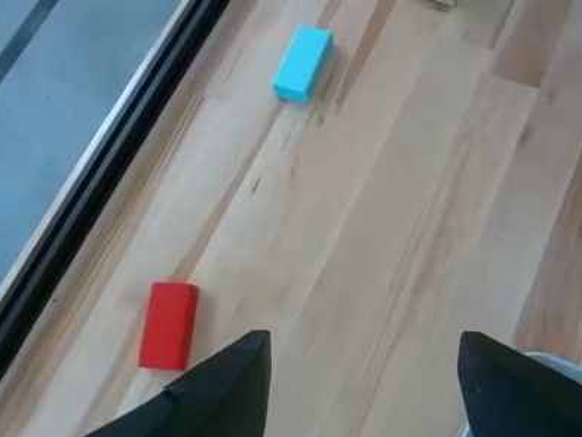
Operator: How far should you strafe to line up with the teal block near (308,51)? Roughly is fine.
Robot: Left 0.03 m
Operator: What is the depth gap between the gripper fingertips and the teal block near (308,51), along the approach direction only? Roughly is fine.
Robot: About 0.32 m
